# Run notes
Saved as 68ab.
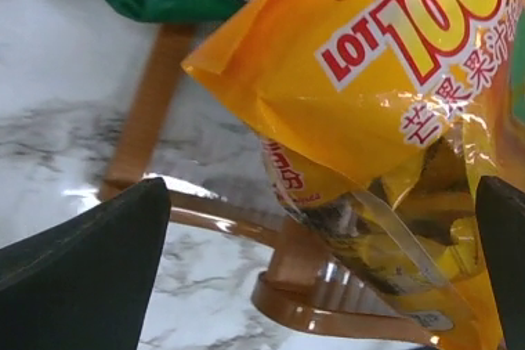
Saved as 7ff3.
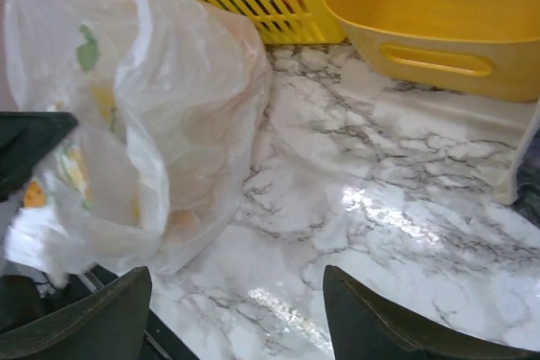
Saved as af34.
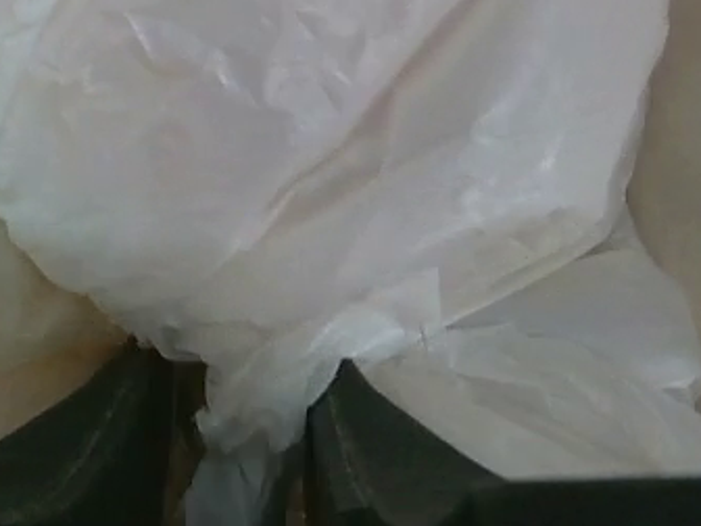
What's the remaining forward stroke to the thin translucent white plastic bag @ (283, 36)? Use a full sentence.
The remaining forward travel before the fingers are even with the thin translucent white plastic bag @ (283, 36) is 1.8 cm.

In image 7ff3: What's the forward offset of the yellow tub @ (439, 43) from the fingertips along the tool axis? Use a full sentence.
The along-axis distance from the fingertips to the yellow tub @ (439, 43) works out to 17.4 cm.

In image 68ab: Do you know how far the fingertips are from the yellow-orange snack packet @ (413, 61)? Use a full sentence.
The straight-line distance between the gripper tips and the yellow-orange snack packet @ (413, 61) is 4.4 cm.

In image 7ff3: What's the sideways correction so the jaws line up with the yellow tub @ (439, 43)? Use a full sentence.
Taken left-right from the claw, the yellow tub @ (439, 43) is located 13.5 cm to the right.

